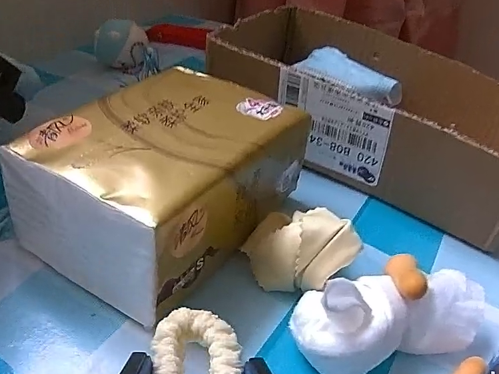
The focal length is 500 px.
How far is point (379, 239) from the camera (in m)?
0.273
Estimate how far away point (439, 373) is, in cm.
20.4
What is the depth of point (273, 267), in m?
0.228
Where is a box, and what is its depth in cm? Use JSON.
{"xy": [132, 194], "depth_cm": 18.8}
